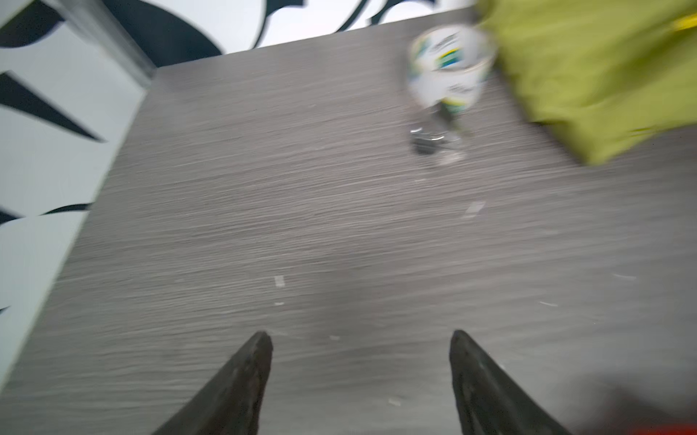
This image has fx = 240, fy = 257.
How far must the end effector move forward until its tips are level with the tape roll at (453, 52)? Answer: That'd be 28.7 cm.
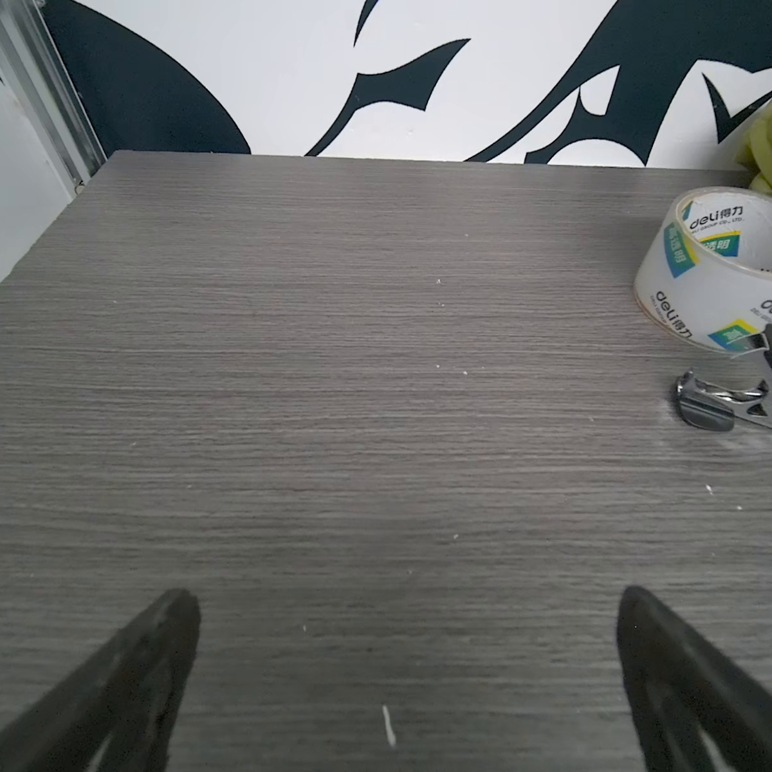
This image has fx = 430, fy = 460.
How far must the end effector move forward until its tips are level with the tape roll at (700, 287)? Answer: That'd be 16.4 cm.
